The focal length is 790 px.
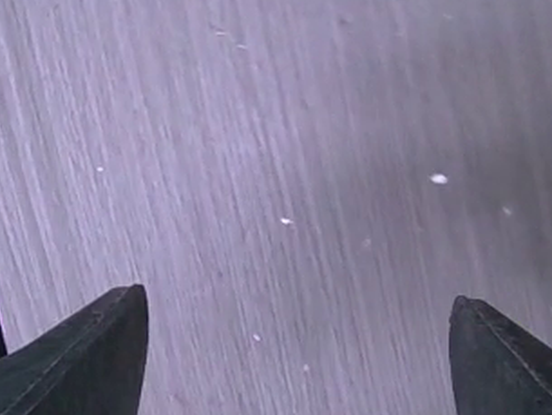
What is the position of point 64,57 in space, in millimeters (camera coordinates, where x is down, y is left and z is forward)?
(-60, 84, 317)

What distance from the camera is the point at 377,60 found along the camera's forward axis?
30.1 cm

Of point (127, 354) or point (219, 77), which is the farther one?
point (219, 77)

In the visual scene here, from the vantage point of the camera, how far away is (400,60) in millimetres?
300

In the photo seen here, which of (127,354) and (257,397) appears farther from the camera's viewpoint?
(257,397)

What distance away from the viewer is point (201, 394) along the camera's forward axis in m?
0.327

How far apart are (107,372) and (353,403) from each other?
210 mm

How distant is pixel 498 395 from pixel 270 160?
8.24 inches

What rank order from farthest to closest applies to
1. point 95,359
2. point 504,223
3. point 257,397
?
point 257,397
point 504,223
point 95,359

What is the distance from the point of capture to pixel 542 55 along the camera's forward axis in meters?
0.293

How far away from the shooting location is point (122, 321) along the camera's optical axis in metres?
0.134

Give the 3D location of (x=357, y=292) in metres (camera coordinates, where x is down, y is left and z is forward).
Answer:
(0.034, -0.033, 0.313)

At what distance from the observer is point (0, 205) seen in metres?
0.328

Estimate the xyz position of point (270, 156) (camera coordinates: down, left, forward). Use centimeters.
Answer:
(-2.0, 0.2, 31.1)

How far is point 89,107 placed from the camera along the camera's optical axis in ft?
1.043

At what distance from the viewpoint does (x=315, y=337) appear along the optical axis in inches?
12.51

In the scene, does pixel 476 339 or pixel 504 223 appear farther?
pixel 504 223

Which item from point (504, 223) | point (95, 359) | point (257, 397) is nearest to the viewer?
point (95, 359)

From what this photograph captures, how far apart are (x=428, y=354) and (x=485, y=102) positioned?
10.2 cm

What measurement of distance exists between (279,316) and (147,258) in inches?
2.32

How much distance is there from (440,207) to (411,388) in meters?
0.075

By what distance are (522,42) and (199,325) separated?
0.169 metres

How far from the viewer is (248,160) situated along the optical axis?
312mm
